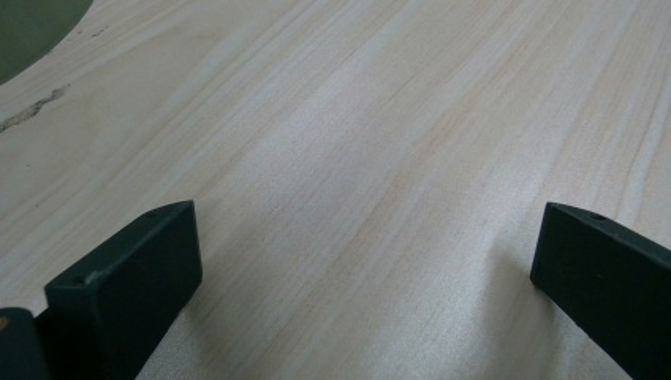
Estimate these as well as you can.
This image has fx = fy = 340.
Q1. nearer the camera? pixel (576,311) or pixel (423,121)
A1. Pixel (576,311)

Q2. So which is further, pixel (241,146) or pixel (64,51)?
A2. Pixel (64,51)

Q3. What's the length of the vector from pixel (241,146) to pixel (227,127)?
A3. 10mm

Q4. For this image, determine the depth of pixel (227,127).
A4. 120mm

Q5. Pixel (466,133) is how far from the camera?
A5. 119mm

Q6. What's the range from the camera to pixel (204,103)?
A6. 125mm

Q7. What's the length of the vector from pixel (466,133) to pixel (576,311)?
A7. 65mm

